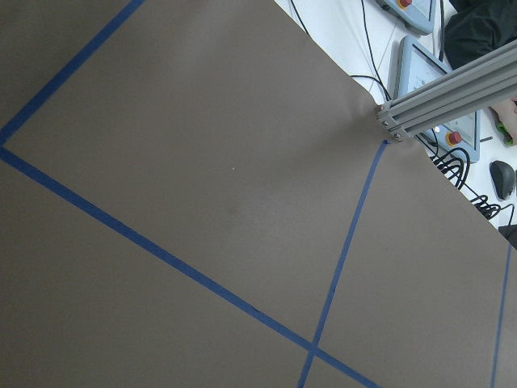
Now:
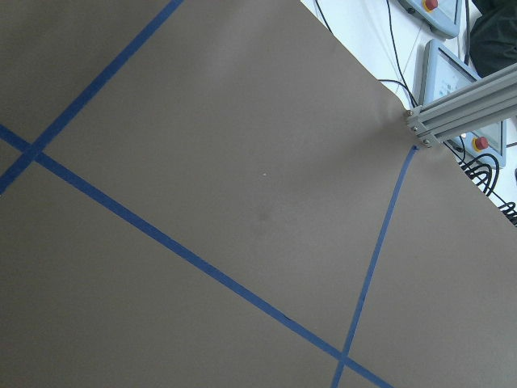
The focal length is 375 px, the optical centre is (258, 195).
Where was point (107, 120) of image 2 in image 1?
[69, 115]
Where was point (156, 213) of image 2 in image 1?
[121, 208]
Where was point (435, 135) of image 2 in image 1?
[405, 129]
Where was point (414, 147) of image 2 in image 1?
[385, 141]
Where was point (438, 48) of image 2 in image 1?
[412, 44]
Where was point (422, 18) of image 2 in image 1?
[397, 15]
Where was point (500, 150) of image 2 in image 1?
[473, 145]
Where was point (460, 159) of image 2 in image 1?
[433, 153]
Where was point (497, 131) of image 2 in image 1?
[470, 126]
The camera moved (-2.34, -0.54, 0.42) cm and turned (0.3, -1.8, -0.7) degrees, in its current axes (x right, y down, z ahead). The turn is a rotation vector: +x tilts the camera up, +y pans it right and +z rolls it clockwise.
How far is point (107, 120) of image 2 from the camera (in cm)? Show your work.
In image 1: (69, 115)
Lens distortion: small
Corrected for the turn = (69, 115) rotated by (-0.3, 1.8, 0.7) degrees = (85, 116)
Parallax in x = 85 - 107 = -22 px
Pixels from centre = 85 - 258 = -173 px
Depth = (focal length * move right - pixels from centre * move ahead) / parallax = (375 * (-2.34) - (-173) * 0.42) / (-22) = (-877.5 - (-72.66)) / (-22) = -804.84 / (-22) = 36.6 cm
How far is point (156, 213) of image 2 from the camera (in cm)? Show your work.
In image 1: (121, 208)
Lens distortion: small
Corrected for the turn = (121, 208) rotated by (-0.3, 1.8, 0.7) degrees = (134, 208)
Parallax in x = 134 - 156 = -22 px
Pixels from centre = 134 - 258 = -124 px
Depth = (focal length * move right - pixels from centre * move ahead) / parallax = (375 * (-2.34) - (-124) * 0.42) / (-22) = (-877.5 - (-52.08)) / (-22) = -825.42 / (-22) = 37.5 cm
